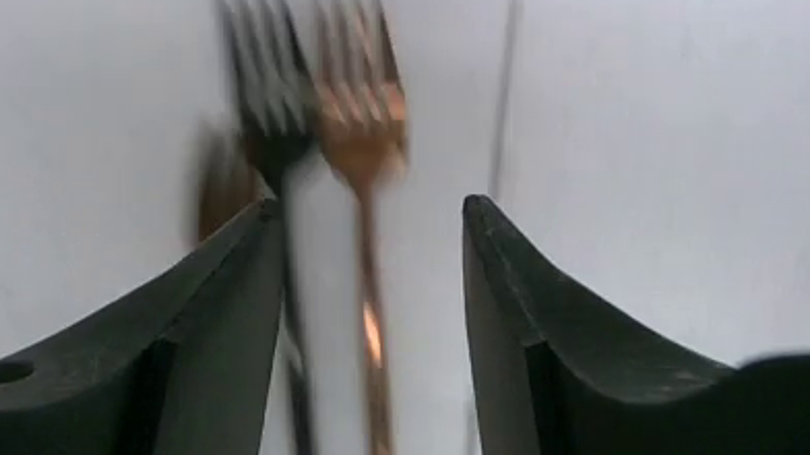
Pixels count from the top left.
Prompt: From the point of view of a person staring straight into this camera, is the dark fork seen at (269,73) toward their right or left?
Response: right

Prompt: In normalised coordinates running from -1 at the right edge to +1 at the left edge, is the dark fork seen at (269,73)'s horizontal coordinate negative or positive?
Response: positive

